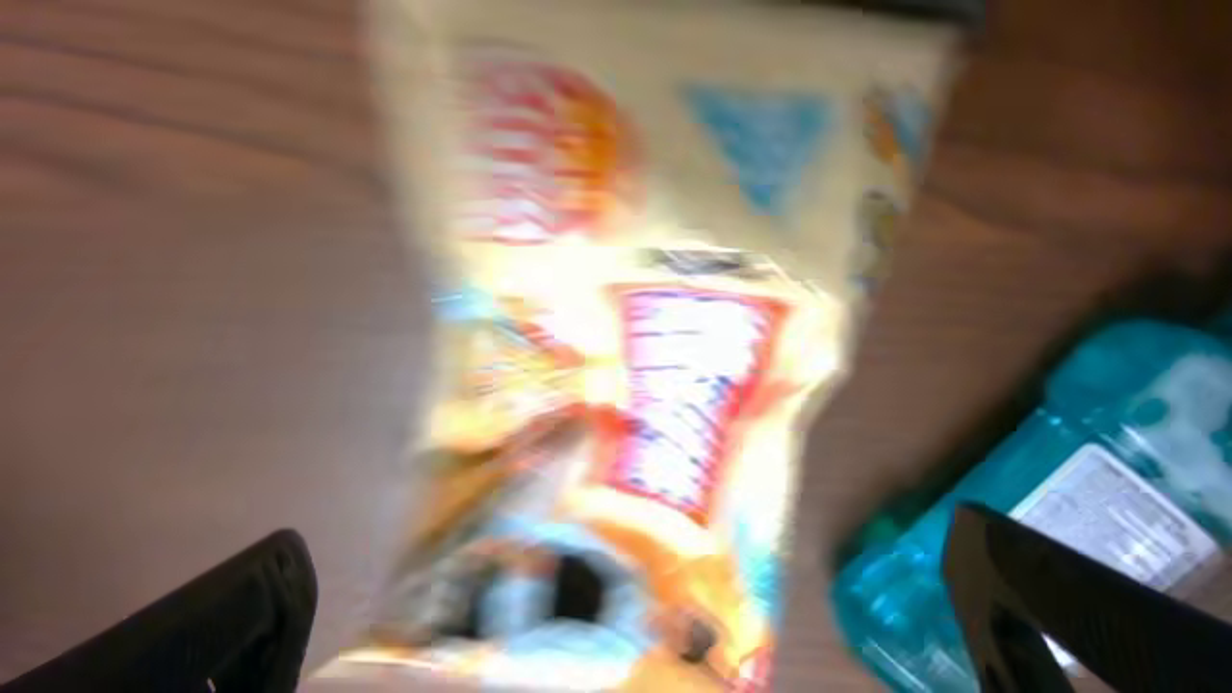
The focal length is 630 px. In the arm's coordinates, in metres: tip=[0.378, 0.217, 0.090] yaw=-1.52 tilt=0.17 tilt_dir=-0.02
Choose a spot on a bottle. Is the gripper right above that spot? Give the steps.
Bottle: at (1109, 472)
Spot straight below the gripper: (608, 405)
Gap right in the picture ≈ 0.139 m
Gap up in the picture ≈ -0.019 m
Picture right, in the arm's axes = (cos(yaw), sin(yaw)) = (cos(-1.52), sin(-1.52)) = (0.051, -0.999)
Picture up, in the arm's axes = (-sin(yaw), cos(yaw)) = (0.999, 0.051)
Move = gap right × picture right + gap up × picture up = 0.139 × (0.051, -0.999) + (-0.019) × (0.999, 0.051) = (-0.012, -0.140) m
New position = tip + move = (0.378, 0.217) + (-0.012, -0.140) = (0.366, 0.077) m
Distance to move = √((-0.012)² + (-0.140)²) = 0.141 m
Lined up (within 0.02 m)? 0.141 ≥ 0.02, so no
